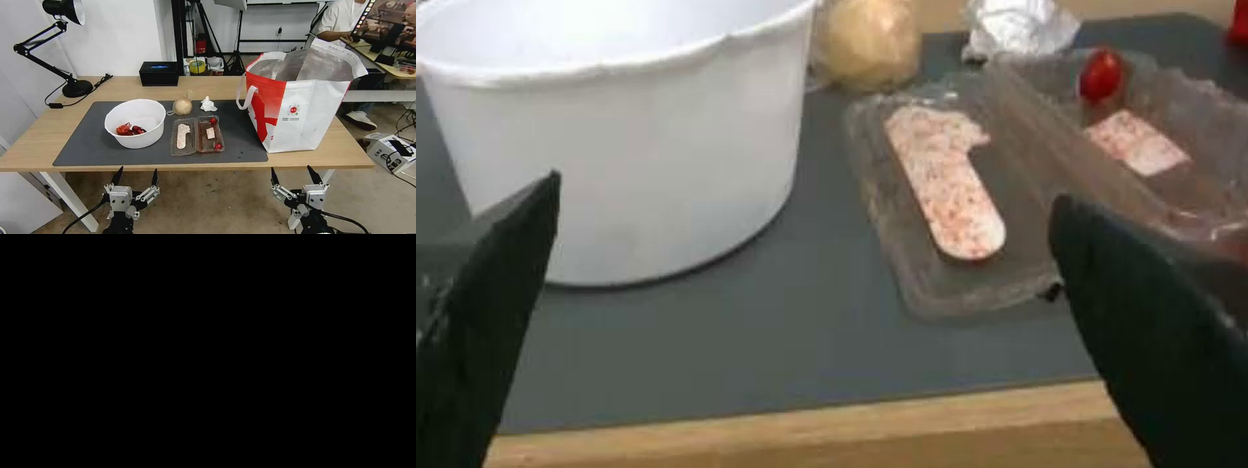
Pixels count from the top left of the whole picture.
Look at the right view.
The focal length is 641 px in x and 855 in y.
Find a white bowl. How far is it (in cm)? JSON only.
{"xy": [629, 95], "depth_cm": 26.7}
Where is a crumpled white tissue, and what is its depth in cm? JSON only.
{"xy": [1019, 18], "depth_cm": 51.4}
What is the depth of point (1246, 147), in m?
0.322
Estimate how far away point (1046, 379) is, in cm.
25.0
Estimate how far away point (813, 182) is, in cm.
38.8
